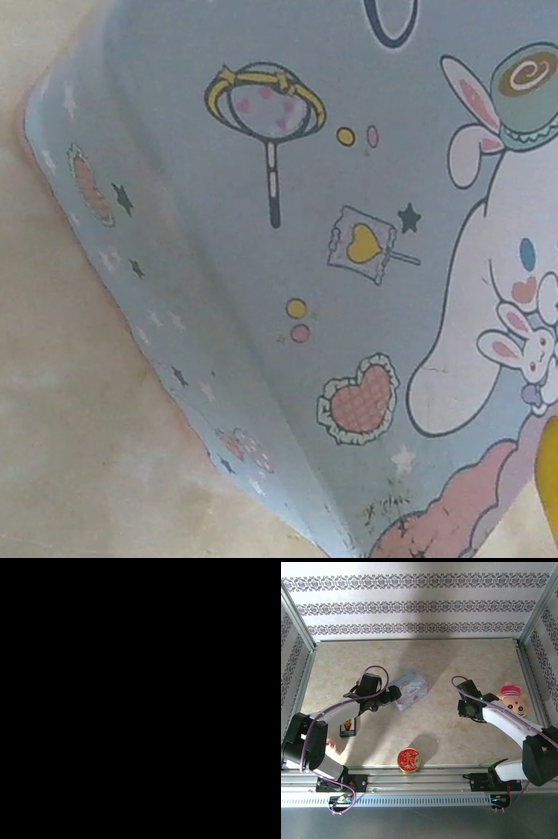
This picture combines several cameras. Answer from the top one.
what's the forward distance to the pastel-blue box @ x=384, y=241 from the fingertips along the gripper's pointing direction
Roughly 0.025 m.
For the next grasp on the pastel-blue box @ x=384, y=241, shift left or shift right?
The answer is right.
